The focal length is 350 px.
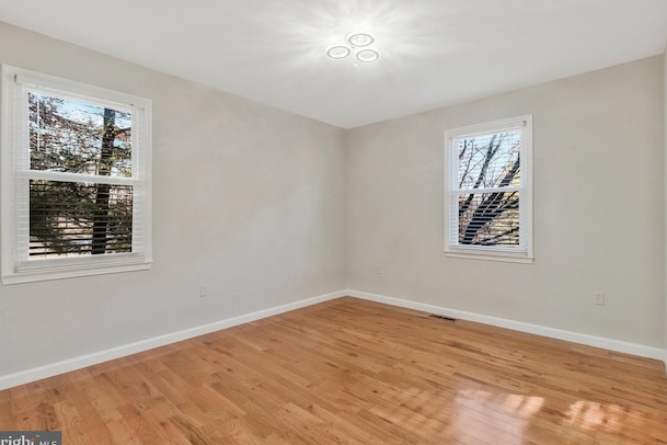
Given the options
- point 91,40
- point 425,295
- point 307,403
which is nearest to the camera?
point 307,403

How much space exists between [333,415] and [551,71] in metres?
3.42

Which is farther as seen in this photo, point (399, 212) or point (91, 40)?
point (399, 212)

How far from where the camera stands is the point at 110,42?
2.70 meters

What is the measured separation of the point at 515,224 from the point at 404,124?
187 cm

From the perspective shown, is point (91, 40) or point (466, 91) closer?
point (91, 40)

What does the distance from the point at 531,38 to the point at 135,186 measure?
11.4 feet

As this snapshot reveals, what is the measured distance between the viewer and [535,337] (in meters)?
3.43

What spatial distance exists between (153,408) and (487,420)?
2054 millimetres

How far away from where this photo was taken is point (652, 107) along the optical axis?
2.89 meters

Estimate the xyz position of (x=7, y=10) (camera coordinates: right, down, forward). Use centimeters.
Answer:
(-215, -140, 230)

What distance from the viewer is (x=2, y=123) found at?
2431mm

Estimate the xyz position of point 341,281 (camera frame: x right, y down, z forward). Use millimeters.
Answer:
(116, 886, 5247)

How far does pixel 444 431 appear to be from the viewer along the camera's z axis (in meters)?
1.95

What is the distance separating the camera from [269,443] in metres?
1.86

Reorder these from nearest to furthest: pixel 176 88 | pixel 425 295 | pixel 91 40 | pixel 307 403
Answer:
pixel 307 403, pixel 91 40, pixel 176 88, pixel 425 295

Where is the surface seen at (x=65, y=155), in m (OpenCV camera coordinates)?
(-2.09, -0.53, 2.72)

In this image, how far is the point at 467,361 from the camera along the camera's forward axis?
2.88 metres

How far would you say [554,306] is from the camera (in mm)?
3396

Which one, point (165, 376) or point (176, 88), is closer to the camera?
point (165, 376)

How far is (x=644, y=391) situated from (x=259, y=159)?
13.0ft

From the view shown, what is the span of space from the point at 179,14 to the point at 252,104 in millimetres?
1674

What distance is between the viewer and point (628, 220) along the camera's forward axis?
3005 millimetres
